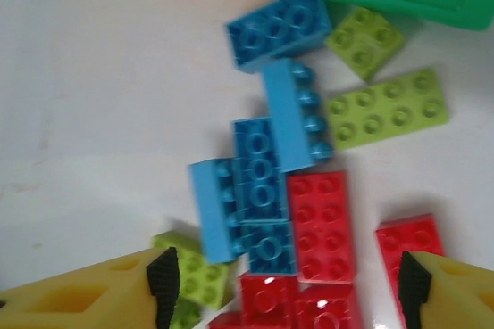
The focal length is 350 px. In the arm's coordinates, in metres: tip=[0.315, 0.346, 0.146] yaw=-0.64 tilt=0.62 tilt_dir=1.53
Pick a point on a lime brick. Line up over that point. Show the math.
Lime brick: pixel (207, 283)
Where the gripper would land: (367, 204)
Offset right in the picture: about -0.102 m
Offset up in the picture: about -0.056 m
Picture right, in the arm's axes = (cos(yaw), sin(yaw)) = (cos(-0.64), sin(-0.64)) = (0.802, -0.597)
Picture up, in the arm's axes = (-sin(yaw), cos(yaw)) = (0.597, 0.802)
Move = offset right * picture right + offset up * picture up = -0.102 * (0.802, -0.597) + (-0.056) * (0.597, 0.802) = (-0.115, 0.016) m
Goal = tip + move = (0.315, 0.346) + (-0.115, 0.016) = (0.200, 0.362) m
Distance to move = sqrt((-0.115)^2 + 0.016^2) = 0.116 m
Already lined up (within 0.02 m)? 0.116 >= 0.02, so no
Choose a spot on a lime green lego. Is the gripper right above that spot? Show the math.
Lime green lego: pixel (402, 105)
Where the gripper would land: (367, 204)
Offset right in the picture: about 0.021 m
Offset up in the picture: about 0.058 m
Picture right, in the arm's axes = (cos(yaw), sin(yaw)) = (cos(-0.64), sin(-0.64)) = (0.802, -0.597)
Picture up, in the arm's axes = (-sin(yaw), cos(yaw)) = (0.597, 0.802)
Move = offset right * picture right + offset up * picture up = 0.021 * (0.802, -0.597) + 0.058 * (0.597, 0.802) = (0.051, 0.034) m
Goal = tip + move = (0.315, 0.346) + (0.051, 0.034) = (0.366, 0.380) m
Distance to move = sqrt(0.051^2 + 0.034^2) = 0.061 m
Lined up (within 0.02 m)? 0.061 >= 0.02, so no
